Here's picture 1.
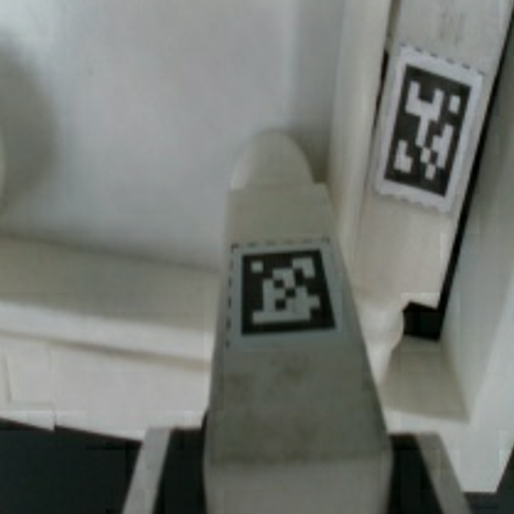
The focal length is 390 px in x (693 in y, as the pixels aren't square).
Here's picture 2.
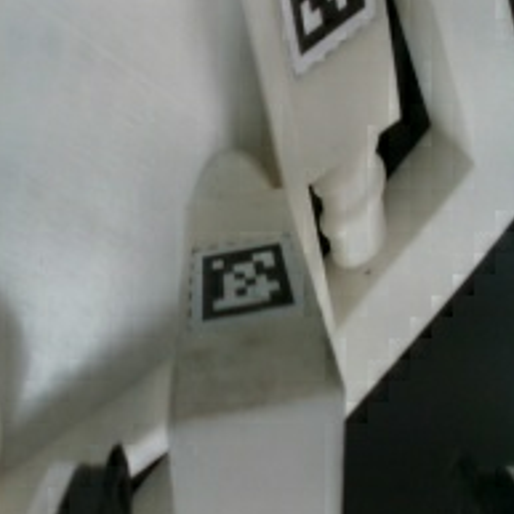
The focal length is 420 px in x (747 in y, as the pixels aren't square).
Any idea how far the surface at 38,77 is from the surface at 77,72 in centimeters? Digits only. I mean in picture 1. 1.4
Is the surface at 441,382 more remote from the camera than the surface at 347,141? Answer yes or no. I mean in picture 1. Yes.
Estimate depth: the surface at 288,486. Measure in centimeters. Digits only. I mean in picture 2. 7.9
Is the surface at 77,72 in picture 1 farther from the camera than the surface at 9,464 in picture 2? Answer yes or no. No.
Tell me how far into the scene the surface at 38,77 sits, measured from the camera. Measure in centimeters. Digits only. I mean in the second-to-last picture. 13.7
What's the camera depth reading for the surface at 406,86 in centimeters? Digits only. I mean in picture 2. 15.6
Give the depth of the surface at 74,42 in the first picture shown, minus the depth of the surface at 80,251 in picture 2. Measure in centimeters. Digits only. -2.1
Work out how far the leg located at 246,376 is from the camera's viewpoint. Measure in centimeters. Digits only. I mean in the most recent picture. 8.0
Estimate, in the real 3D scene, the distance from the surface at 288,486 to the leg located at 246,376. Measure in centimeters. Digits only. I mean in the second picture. 1.4
